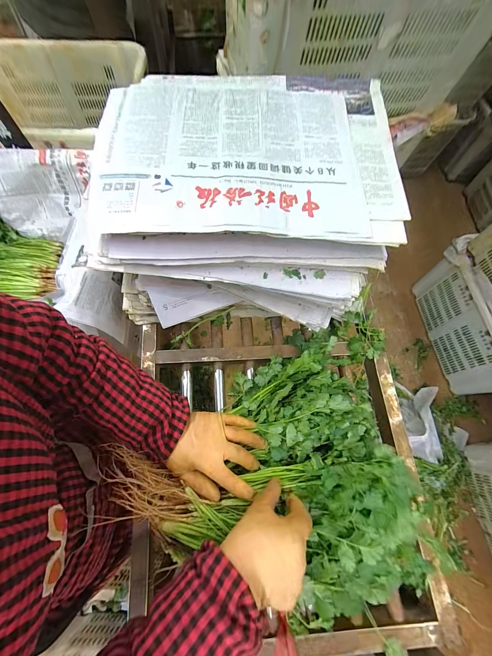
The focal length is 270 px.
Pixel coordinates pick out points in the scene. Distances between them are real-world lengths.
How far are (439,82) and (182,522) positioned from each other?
1238mm

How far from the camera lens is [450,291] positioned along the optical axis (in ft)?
4.328

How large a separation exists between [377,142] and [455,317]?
1162 millimetres

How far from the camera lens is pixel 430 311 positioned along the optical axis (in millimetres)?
1446

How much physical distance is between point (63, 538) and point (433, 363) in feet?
5.433

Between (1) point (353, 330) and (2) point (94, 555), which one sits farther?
(1) point (353, 330)

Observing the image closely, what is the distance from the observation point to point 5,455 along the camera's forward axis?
18.2 centimetres

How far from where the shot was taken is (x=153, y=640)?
0.209 meters

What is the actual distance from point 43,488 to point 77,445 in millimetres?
174

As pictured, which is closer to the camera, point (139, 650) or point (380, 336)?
point (139, 650)

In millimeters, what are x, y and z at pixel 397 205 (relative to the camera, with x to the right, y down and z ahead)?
(208, -166, 391)

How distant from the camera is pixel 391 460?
376mm

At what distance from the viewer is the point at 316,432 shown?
382 mm

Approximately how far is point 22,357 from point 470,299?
1537mm

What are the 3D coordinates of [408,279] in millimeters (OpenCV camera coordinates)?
(990, -283, 1717)

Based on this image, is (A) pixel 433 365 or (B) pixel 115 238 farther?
(A) pixel 433 365

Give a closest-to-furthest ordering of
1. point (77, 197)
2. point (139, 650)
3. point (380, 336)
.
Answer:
point (139, 650) < point (380, 336) < point (77, 197)

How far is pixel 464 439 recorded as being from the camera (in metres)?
1.254

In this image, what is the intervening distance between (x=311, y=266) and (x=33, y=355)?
0.361m

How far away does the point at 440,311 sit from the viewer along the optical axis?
1373 mm

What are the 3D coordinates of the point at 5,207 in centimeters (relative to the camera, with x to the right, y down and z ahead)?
(-60.3, -29.8, 64.5)

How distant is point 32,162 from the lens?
60.4cm

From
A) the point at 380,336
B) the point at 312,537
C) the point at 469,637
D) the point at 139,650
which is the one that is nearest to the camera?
the point at 139,650
